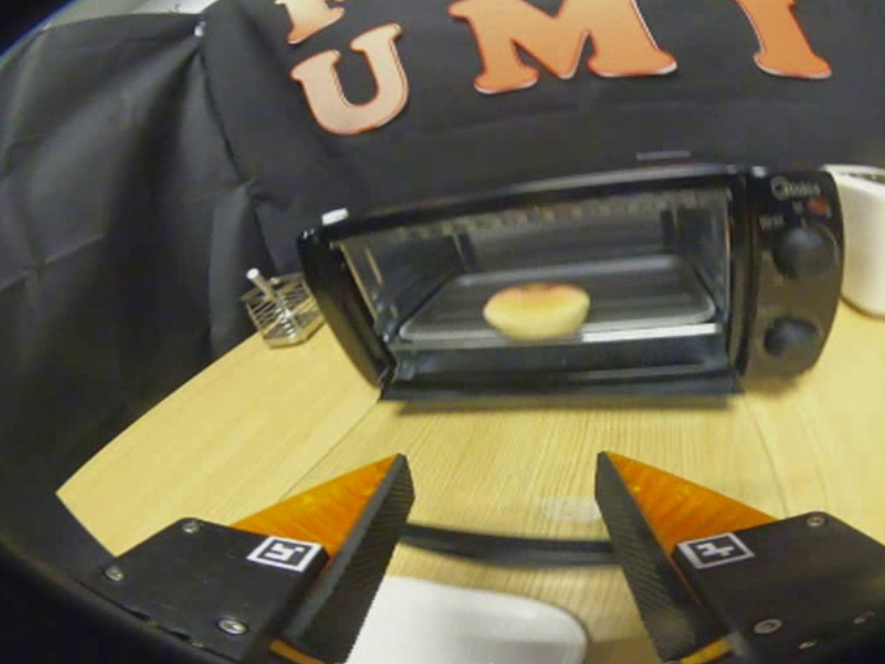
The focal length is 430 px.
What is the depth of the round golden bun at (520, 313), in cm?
28.7
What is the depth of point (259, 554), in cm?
6.6
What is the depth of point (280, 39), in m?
0.690
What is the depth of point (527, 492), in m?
0.229
